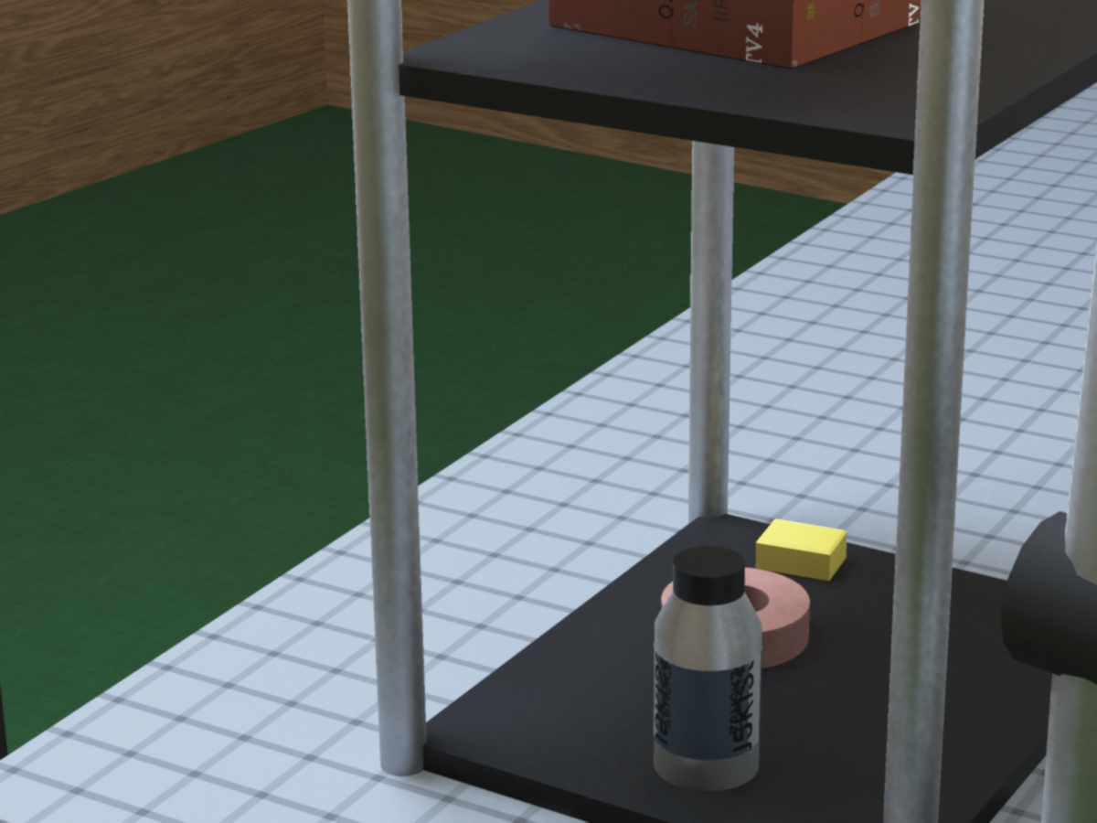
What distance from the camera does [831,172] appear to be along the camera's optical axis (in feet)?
16.295

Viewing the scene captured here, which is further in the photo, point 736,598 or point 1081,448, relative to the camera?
point 736,598

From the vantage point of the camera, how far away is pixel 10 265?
466.9 centimetres

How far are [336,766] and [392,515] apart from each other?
129 mm

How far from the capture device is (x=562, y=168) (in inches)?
205.41

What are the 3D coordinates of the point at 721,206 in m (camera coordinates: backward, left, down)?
(-1.233, -0.087, -0.103)

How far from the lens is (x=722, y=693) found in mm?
1024

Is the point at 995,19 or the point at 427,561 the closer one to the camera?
the point at 995,19

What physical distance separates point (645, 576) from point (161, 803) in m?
0.288

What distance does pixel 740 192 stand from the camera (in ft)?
16.556

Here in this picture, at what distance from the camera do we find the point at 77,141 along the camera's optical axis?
5093 mm

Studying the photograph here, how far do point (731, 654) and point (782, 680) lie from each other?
0.389ft

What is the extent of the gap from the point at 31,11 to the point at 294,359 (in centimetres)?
117.7

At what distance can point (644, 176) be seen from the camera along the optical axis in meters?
5.161

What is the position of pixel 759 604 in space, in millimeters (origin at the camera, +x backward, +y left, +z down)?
(-1178, -101, 92)

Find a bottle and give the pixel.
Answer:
(707, 674)

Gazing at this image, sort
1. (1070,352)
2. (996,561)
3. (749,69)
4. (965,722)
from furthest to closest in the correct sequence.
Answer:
1. (1070,352)
2. (996,561)
3. (965,722)
4. (749,69)

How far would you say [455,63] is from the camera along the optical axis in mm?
965
